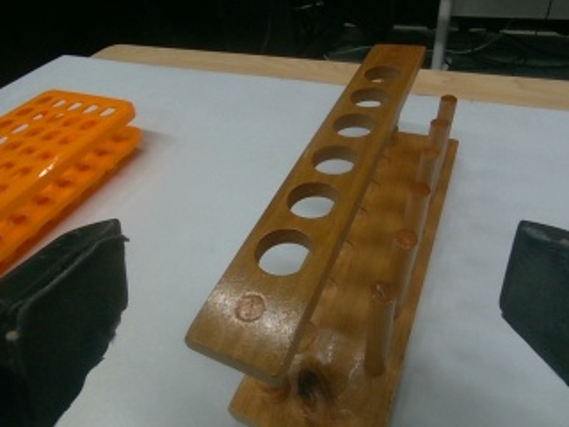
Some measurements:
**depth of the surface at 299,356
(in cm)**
It's 19.0cm away.

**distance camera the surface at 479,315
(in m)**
Depth: 0.210m.

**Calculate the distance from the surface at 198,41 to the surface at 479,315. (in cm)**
About 162.8cm.

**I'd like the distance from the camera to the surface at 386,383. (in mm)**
It's roughly 176mm from the lens.

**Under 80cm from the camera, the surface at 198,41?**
No.

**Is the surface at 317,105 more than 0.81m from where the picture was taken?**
No.

